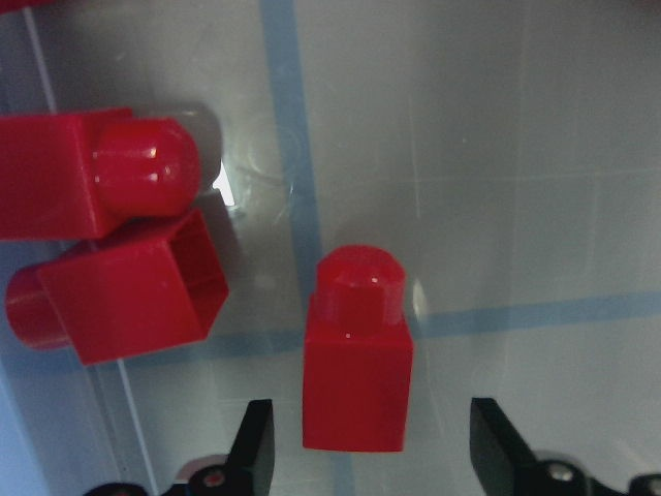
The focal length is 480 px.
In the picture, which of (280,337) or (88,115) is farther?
(280,337)

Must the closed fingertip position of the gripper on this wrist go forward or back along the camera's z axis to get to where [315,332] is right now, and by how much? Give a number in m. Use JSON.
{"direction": "back", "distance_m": 0.025}

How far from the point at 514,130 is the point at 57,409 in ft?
0.585

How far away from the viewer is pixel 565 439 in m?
0.190

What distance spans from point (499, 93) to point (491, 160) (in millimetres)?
20

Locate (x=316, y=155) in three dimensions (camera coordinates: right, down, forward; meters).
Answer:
(-0.005, -0.030, 0.151)

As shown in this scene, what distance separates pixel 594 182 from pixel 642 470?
0.127 m

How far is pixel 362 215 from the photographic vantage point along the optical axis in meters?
0.158

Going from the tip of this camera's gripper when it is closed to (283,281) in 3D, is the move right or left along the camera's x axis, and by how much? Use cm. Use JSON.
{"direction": "left", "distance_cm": 3.0}

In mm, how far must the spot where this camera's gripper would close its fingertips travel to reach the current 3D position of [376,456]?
39

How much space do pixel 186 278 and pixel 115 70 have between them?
6.7cm

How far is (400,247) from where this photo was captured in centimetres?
16.2

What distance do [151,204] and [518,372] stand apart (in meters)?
0.141

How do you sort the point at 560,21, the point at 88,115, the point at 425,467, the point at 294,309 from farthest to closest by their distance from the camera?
the point at 425,467, the point at 294,309, the point at 560,21, the point at 88,115

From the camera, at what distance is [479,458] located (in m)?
0.146

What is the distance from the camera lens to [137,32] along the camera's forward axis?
5.45 inches

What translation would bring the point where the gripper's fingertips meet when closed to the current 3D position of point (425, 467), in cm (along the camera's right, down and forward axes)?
(2.5, 3.0, 3.3)

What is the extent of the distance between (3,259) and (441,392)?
0.497 feet

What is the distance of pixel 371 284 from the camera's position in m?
0.132

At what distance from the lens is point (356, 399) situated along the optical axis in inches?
5.35

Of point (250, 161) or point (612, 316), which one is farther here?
point (612, 316)

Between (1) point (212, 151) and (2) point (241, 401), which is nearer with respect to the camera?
(1) point (212, 151)

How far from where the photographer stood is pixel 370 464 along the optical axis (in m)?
0.192

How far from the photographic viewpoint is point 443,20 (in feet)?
0.459

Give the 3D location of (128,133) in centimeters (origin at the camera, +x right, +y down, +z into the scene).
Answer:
(-5.1, -2.9, 12.0)

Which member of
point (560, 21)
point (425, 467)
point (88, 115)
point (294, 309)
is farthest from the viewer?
point (425, 467)

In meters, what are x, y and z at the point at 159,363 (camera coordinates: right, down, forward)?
(-0.063, 0.041, 0.174)
